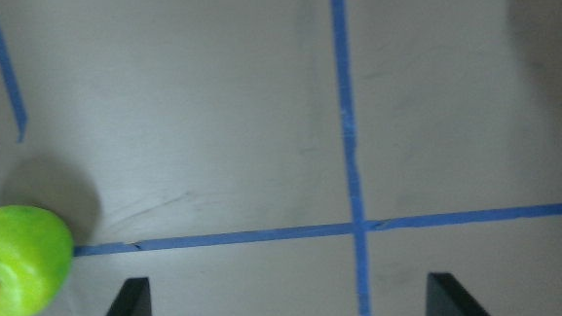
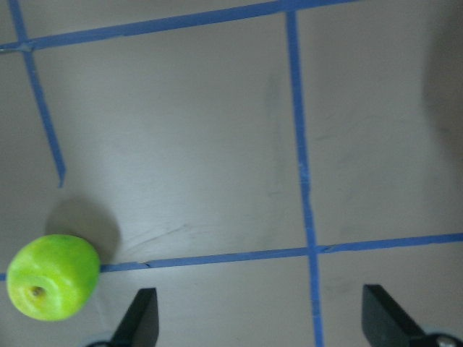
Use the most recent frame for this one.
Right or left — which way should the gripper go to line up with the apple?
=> Left
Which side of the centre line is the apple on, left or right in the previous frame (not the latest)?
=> Left
